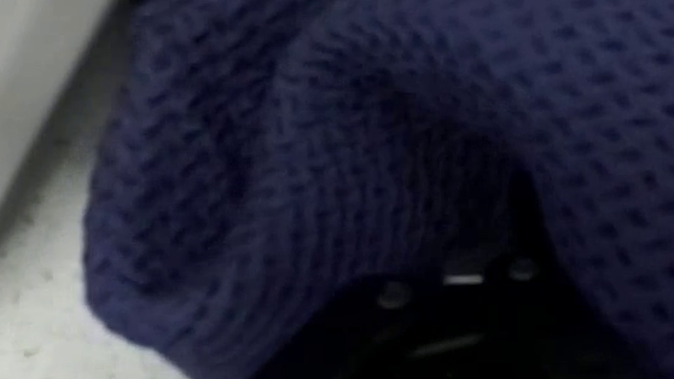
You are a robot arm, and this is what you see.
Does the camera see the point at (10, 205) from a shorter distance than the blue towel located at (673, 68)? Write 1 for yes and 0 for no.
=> 0
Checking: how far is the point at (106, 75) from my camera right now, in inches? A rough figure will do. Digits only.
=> 6
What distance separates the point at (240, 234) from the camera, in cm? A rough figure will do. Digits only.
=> 14
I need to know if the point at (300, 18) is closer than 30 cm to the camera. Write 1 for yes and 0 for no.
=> 1
